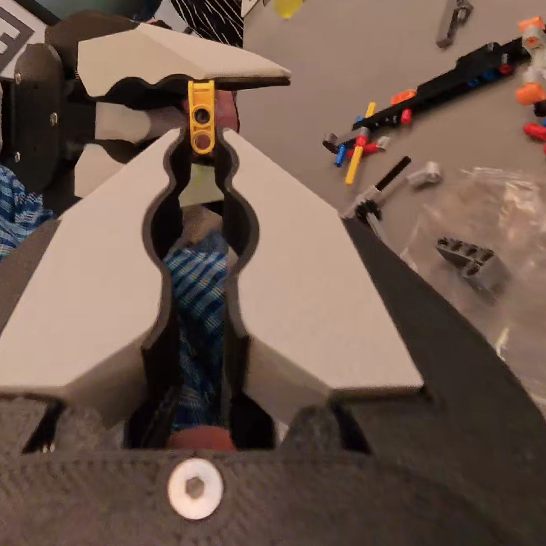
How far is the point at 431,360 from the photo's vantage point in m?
0.077

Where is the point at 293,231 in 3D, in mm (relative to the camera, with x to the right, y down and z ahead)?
(3, -9, 93)

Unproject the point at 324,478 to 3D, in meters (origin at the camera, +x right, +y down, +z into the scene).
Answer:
(0.005, 0.022, 0.058)

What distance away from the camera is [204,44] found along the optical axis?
142mm

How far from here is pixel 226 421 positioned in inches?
11.46

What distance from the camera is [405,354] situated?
0.076m

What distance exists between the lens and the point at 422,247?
231mm

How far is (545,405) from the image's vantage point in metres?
0.169

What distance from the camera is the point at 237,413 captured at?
28.0 cm

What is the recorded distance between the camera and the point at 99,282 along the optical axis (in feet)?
0.254

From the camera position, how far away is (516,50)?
0.759 feet
